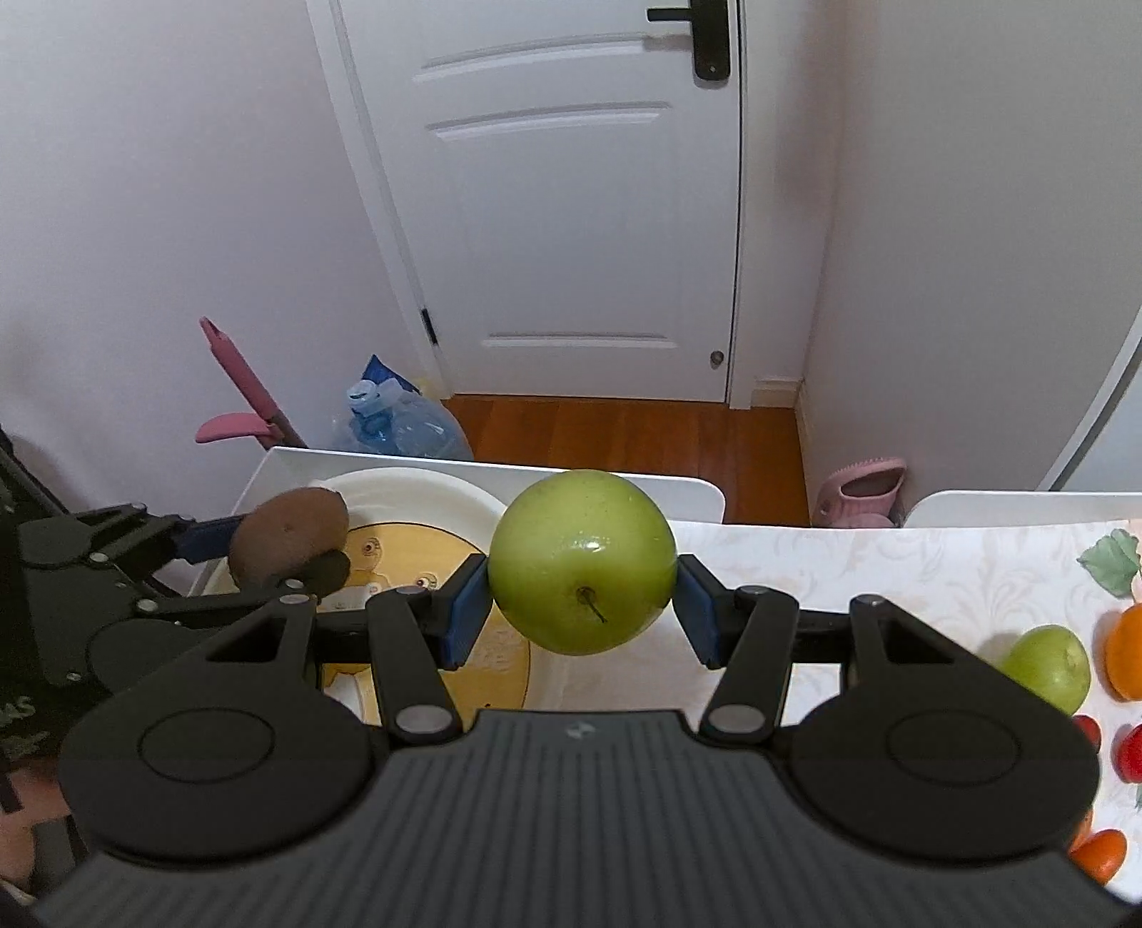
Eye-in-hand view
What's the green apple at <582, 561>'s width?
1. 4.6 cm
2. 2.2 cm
1.
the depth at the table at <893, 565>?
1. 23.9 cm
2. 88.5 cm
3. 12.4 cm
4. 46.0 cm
1.
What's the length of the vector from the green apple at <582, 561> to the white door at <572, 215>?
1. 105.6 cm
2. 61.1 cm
1.
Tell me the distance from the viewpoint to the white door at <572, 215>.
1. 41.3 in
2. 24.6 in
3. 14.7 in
1.
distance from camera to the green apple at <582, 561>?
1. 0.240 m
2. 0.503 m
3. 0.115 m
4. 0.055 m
3.
